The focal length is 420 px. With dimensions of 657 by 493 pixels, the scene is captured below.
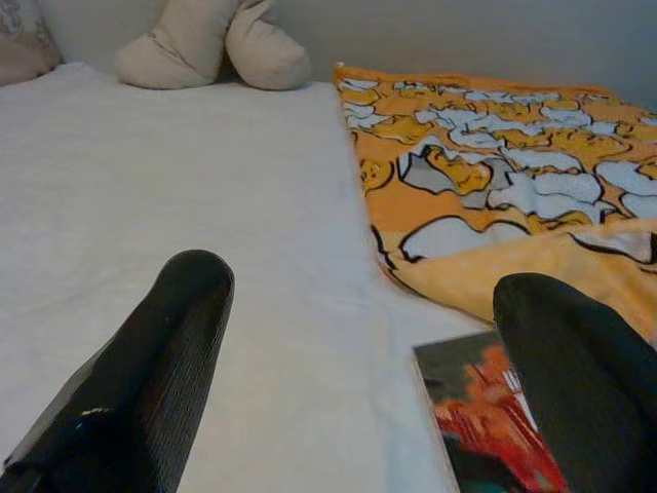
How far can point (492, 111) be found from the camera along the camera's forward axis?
2.946ft

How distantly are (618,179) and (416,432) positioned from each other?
1.779 feet

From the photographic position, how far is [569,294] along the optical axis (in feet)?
0.275

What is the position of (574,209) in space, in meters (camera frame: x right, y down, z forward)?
(0.301, -0.047, 0.514)

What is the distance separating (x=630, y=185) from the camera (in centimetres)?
58.3

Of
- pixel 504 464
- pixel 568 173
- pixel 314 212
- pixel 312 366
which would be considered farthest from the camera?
pixel 568 173

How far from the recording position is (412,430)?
0.862 feet

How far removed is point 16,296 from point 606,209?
0.644m

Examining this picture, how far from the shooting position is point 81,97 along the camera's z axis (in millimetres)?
891

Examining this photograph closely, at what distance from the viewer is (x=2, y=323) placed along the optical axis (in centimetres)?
33.0

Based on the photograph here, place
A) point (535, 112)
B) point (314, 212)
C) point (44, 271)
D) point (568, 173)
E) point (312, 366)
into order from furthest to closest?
point (535, 112) > point (568, 173) > point (314, 212) > point (44, 271) > point (312, 366)

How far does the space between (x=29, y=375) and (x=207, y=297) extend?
0.289 m

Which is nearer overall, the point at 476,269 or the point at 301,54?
the point at 476,269

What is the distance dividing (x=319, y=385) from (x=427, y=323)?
107 millimetres

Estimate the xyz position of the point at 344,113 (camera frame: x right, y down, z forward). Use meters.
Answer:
(0.026, -0.275, 0.858)

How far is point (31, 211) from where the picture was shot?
1.577ft

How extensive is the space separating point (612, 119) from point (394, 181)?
0.650 meters

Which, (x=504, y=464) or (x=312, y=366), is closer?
(x=504, y=464)

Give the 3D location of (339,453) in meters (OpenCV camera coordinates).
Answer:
(0.005, 0.125, 0.251)

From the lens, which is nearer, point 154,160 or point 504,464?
point 504,464

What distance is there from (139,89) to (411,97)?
2.080ft

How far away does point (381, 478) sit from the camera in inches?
9.42

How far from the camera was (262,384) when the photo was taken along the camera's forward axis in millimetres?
291
